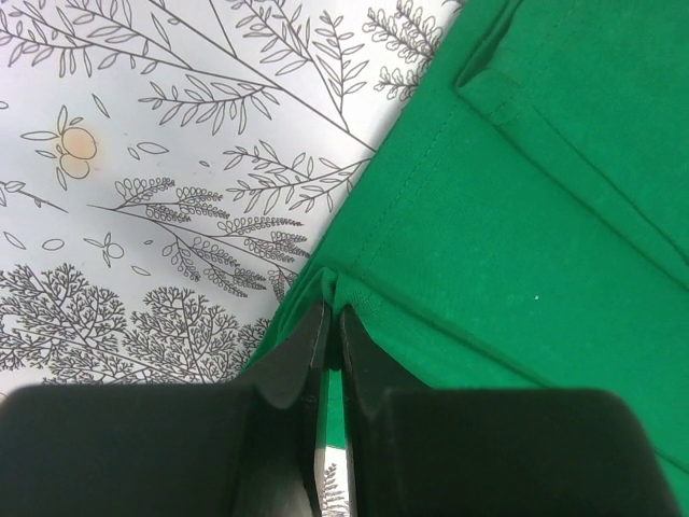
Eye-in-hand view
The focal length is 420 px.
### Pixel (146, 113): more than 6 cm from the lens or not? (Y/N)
Y.

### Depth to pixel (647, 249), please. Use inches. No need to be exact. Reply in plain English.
Along the camera's viewing axis, pixel (647, 249) is 6 in out.

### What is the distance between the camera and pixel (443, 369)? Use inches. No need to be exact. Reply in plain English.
Relative to the camera, pixel (443, 369) sits at a depth of 7 in.

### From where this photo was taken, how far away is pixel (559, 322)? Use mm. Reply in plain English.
From the viewpoint of this photo, pixel (559, 322) is 176 mm away.

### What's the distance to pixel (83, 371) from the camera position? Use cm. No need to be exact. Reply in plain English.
The range from the camera to pixel (83, 371) is 17 cm.

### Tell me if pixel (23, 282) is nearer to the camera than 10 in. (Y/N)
Y.

